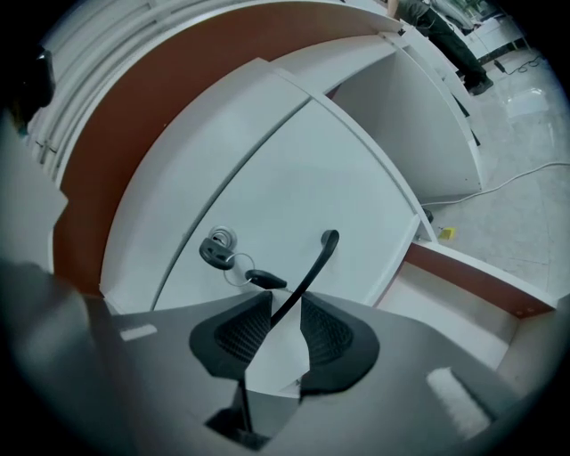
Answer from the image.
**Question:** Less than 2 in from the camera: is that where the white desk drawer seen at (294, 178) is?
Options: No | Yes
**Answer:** No

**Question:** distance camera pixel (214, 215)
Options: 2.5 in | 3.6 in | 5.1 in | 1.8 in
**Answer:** 3.6 in

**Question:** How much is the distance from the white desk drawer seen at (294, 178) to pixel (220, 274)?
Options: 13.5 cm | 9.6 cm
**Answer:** 9.6 cm

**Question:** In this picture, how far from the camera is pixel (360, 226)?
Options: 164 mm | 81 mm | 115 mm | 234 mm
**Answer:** 115 mm

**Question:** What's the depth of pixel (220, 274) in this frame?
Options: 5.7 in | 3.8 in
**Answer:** 3.8 in

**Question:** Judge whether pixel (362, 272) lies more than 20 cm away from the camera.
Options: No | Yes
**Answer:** No

